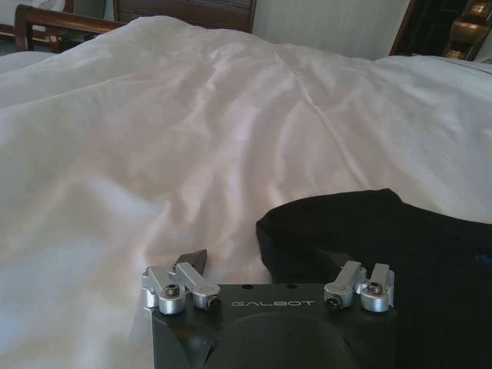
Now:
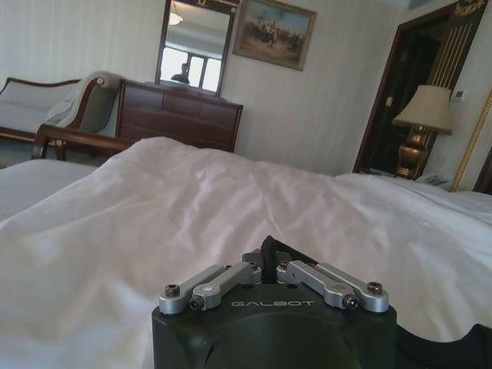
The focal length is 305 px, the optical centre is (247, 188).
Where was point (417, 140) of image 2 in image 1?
[478, 11]
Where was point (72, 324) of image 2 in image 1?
[23, 241]
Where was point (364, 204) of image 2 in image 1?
[417, 86]
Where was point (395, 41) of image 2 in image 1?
out of view
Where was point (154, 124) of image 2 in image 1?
[157, 10]
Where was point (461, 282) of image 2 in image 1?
out of view
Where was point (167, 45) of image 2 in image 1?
out of view
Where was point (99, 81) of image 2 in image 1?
out of view
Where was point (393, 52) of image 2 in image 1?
out of view
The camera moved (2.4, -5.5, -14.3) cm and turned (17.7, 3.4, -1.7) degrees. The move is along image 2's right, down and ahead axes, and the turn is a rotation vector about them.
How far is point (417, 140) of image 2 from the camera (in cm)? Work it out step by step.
In image 1: (478, 11)
Lens distortion: small
Without the rotation = (478, 11) rotated by (-17.7, -3.4, 1.7) degrees = (431, 130)
Parallax in x = 431 − 417 = 14 px
Pixels from centre = 431 − 247 = 184 px
Depth = (focal length × move right − pixels from centre × move ahead) / parallax = (305 × 2.4 − 184 × (-14.3)) / 14 = (732 − (-2631.2)) / 14 = 3363.2 / 14 = 240.2 cm
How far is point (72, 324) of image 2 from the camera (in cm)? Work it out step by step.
In image 1: (23, 241)
Lens distortion: small
Without the rotation = (23, 241) rotated by (-17.7, -3.4, 1.7) degrees = (-37, 344)
Parallax in x = -37 − 72 = -109 px
Pixels from centre = -37 − 247 = -284 px
Depth = (focal length × move right − pixels from centre × move ahead) / parallax = (305 × 2.4 − (-284) × (-14.3)) / (-109) = (732 − 4061.2) / (-109) = -3329.2 / (-109) = 30.5 cm
